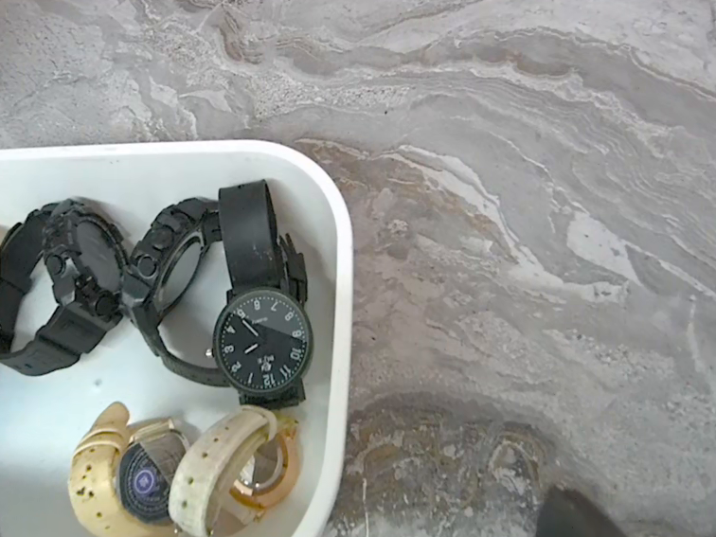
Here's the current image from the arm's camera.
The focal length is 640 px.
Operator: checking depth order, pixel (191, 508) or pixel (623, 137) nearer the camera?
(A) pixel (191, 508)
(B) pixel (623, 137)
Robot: A
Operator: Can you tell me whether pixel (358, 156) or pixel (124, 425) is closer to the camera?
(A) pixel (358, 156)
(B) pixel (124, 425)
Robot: B
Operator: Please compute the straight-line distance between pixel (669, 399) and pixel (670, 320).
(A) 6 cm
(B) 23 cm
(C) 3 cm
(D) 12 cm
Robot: C
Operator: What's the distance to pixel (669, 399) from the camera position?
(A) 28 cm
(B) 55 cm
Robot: A
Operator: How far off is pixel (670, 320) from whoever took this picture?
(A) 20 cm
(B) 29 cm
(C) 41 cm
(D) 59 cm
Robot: B
